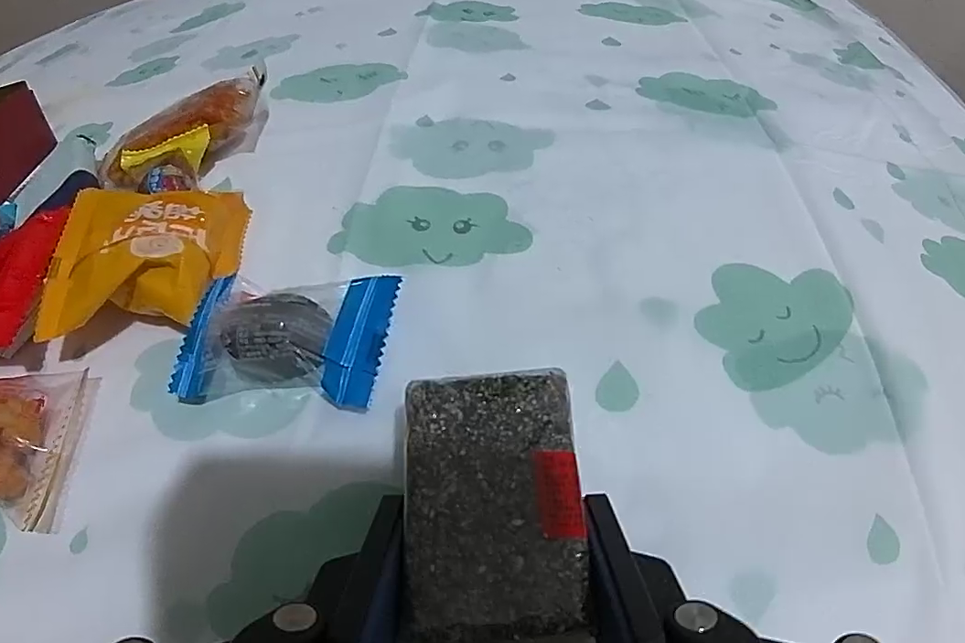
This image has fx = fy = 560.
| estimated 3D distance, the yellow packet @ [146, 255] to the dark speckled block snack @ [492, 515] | 0.129 metres. |
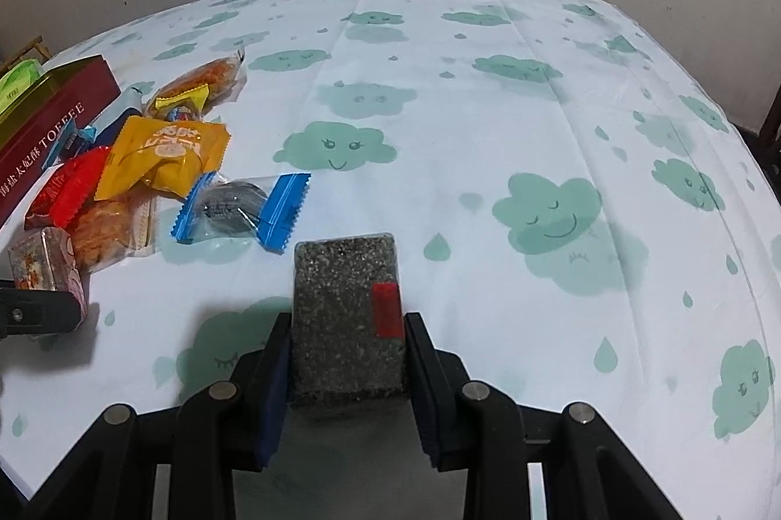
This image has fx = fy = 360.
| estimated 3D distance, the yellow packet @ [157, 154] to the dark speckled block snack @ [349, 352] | 0.146 metres. |
